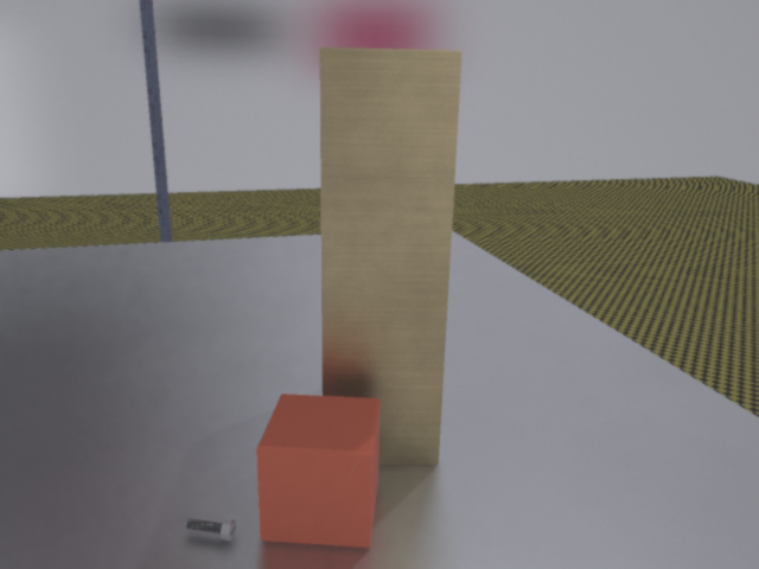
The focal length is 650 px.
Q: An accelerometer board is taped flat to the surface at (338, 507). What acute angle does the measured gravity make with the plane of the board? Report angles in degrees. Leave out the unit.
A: 0
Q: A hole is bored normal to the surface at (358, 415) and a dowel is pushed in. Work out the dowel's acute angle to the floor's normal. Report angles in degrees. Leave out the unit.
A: 0
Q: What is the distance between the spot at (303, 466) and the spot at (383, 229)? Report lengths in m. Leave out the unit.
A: 0.095
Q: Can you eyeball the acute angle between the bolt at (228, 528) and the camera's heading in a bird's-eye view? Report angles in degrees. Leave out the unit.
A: 80
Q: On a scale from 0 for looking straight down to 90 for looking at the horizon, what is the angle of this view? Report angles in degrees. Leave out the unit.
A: 72
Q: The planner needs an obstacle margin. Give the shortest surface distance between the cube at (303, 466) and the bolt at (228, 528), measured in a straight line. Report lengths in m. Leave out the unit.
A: 0.010
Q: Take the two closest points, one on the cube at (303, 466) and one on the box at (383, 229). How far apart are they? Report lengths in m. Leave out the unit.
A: 0.010
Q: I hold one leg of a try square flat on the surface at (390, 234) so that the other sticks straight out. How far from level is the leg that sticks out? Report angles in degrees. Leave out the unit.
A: 0
